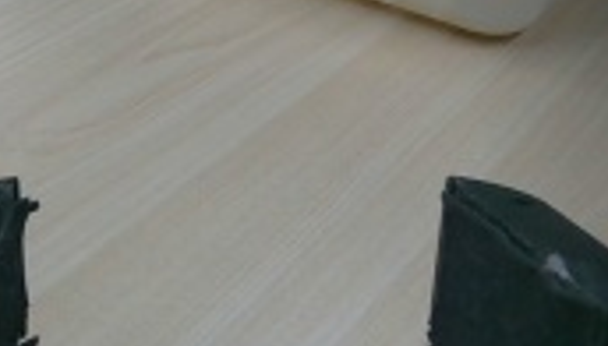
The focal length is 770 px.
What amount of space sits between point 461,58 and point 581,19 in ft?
0.251

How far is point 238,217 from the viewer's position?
0.267 meters

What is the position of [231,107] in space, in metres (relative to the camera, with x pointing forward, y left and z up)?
(0.320, 0.031, 0.027)

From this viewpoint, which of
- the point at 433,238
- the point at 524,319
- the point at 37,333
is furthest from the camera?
the point at 433,238

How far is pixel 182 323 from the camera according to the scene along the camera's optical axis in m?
0.228

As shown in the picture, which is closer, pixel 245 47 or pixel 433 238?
pixel 433 238

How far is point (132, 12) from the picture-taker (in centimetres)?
37.7

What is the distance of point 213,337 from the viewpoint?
0.225 m

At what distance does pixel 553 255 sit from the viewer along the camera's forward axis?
0.272 feet

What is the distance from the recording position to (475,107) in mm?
333

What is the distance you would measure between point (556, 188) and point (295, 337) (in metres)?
0.122

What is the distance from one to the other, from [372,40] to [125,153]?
0.139 m

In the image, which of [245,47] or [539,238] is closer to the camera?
[539,238]

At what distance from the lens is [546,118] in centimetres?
33.1

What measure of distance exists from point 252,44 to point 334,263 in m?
0.142

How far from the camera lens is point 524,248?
0.085 m

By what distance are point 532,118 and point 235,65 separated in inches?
4.93

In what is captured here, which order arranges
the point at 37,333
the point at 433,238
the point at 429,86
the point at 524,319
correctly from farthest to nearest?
the point at 429,86 → the point at 433,238 → the point at 37,333 → the point at 524,319

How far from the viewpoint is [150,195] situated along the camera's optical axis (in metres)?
0.272

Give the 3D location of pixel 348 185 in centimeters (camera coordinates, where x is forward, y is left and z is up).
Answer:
(28.7, -1.5, -0.5)

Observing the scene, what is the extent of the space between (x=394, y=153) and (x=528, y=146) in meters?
0.052

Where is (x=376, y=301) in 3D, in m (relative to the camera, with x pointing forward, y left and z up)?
(0.244, -0.021, -0.040)
